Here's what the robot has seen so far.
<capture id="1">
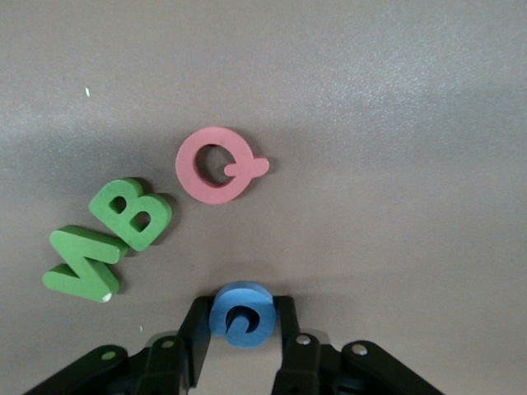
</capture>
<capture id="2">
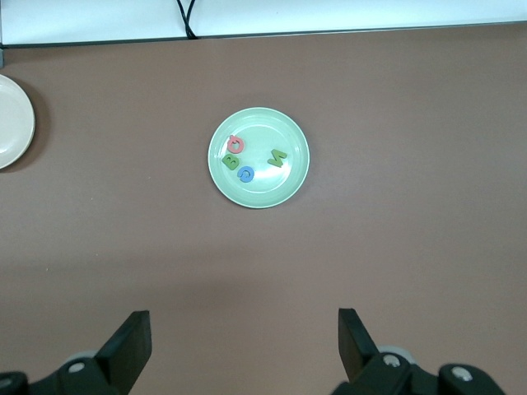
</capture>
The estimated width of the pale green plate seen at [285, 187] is 20.0 cm.
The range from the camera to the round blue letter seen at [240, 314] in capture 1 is 14.8 cm.
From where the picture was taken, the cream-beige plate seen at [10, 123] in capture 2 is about 63.6 cm away.
